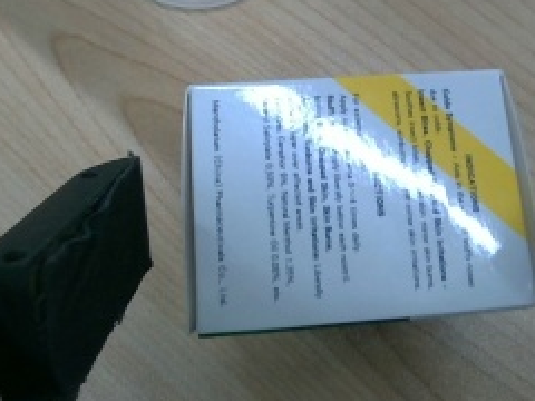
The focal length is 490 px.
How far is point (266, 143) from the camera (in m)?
0.09
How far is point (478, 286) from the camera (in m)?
0.08
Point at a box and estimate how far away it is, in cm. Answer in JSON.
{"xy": [360, 221], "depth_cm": 8.4}
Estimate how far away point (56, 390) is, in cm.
6.3
